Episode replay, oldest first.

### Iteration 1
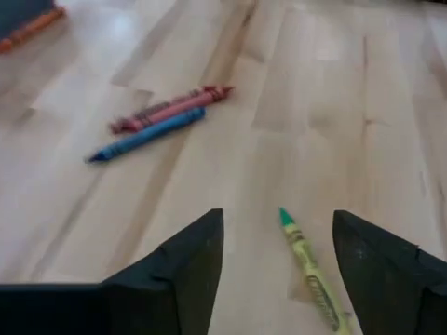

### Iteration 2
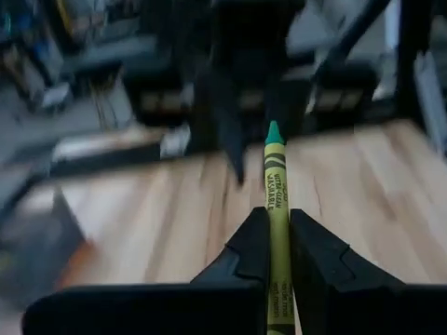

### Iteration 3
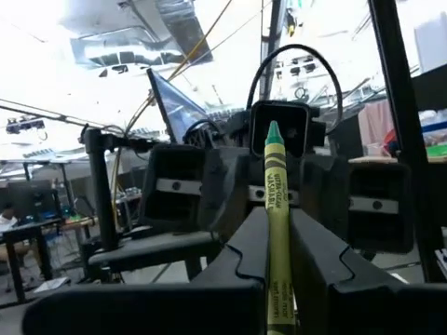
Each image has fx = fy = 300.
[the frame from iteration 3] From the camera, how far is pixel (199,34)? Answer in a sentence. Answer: The range from the camera to pixel (199,34) is 3647 millimetres.

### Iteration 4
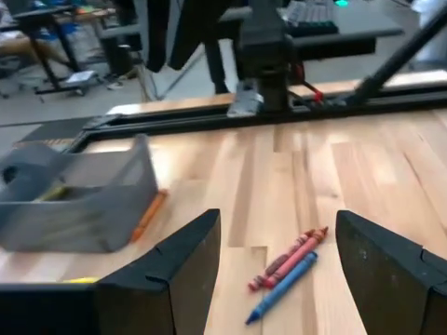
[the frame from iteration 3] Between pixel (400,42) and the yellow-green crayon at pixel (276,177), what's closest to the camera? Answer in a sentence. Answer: Of pixel (400,42) and the yellow-green crayon at pixel (276,177), the lower depth value goes to the yellow-green crayon at pixel (276,177).
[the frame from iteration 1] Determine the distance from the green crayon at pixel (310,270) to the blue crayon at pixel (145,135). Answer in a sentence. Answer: The Euclidean distance from the green crayon at pixel (310,270) to the blue crayon at pixel (145,135) measures 144 millimetres.
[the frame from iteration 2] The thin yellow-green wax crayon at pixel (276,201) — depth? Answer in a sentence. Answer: As far as I can tell, the thin yellow-green wax crayon at pixel (276,201) is 100 millimetres from the camera.
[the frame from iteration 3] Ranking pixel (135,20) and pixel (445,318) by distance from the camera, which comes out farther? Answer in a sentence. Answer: Comparing how far pixel (135,20) and pixel (445,318) are from the camera, the farther is pixel (135,20).
